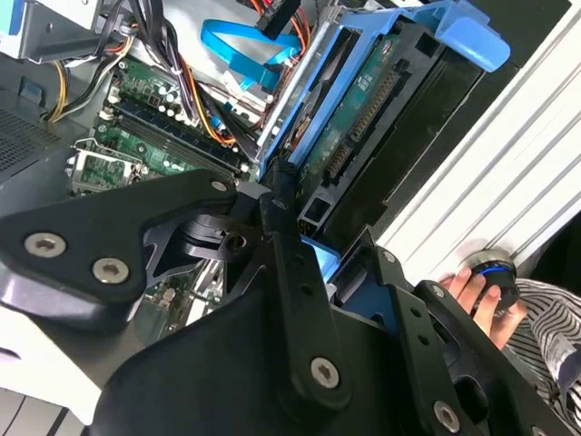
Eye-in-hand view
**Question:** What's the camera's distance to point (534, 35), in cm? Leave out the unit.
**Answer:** 18.7

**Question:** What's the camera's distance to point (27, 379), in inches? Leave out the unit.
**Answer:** 2.7

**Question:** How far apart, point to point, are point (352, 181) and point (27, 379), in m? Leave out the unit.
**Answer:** 0.103

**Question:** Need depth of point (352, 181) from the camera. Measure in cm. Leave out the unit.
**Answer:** 12.7

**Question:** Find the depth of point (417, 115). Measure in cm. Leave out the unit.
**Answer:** 11.5

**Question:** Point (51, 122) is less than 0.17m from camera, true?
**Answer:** no

